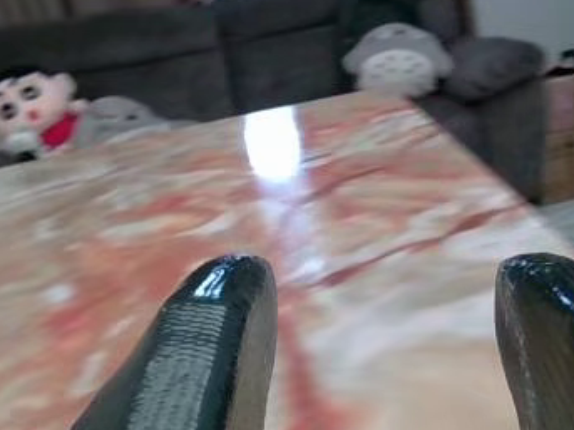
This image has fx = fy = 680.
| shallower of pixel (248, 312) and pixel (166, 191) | pixel (248, 312) |
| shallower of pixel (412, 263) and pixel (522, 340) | pixel (522, 340) |
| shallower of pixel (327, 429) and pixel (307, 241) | pixel (327, 429) |
